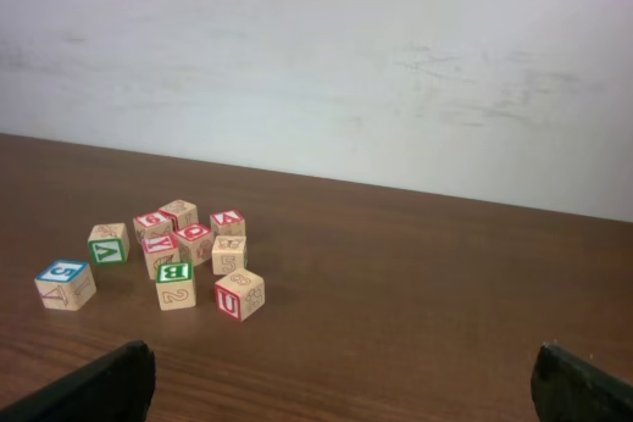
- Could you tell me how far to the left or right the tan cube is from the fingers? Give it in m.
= left 0.236
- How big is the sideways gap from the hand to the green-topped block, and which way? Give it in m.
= left 0.148
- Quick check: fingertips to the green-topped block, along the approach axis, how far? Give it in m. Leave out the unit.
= 0.219
